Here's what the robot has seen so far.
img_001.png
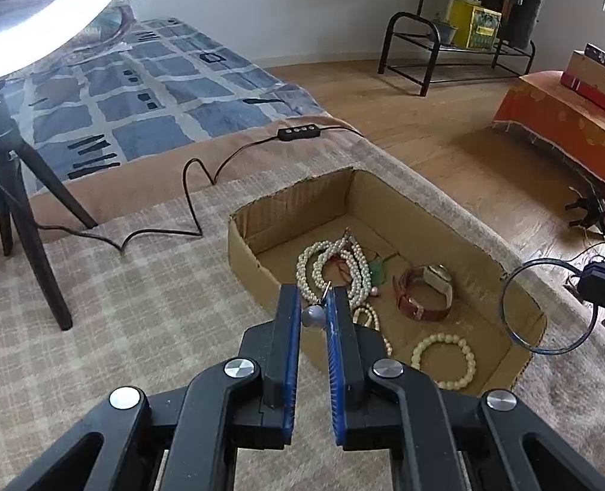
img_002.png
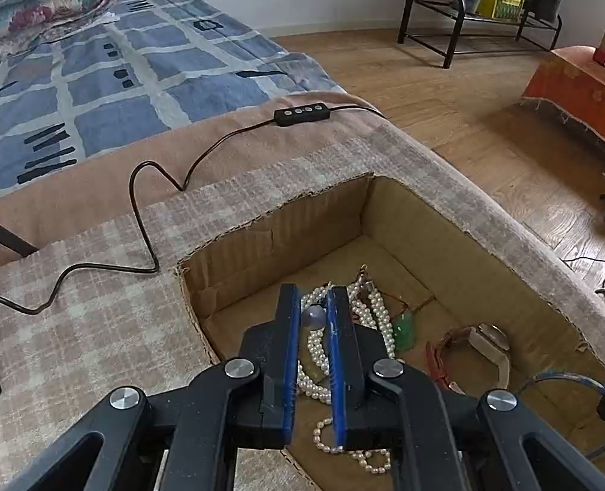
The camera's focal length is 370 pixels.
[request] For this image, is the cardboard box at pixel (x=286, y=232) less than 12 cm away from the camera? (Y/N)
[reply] N
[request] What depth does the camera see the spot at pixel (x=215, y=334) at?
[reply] Approx. 23.3 cm
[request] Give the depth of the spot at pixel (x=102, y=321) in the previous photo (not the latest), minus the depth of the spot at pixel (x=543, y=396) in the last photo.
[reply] 8.1 cm
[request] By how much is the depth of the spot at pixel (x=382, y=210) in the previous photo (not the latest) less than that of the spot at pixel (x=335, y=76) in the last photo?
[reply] 86.5 cm
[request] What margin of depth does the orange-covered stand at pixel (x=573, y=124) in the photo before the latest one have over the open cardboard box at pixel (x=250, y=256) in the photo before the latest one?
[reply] Approx. 89.1 cm
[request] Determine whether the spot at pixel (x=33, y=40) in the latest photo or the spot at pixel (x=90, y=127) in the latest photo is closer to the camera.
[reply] The spot at pixel (x=90, y=127) in the latest photo
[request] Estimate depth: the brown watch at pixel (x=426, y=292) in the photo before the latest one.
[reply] Approx. 35.3 cm
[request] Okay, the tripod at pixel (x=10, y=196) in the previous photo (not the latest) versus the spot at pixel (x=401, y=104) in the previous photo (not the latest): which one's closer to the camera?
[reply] The tripod at pixel (x=10, y=196) in the previous photo (not the latest)
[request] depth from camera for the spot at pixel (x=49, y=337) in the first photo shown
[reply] Approx. 26.6 cm
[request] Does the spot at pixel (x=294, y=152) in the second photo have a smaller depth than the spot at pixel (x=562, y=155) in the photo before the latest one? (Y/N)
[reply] Y
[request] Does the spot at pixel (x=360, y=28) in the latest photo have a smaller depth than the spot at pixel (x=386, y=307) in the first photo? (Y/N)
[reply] N
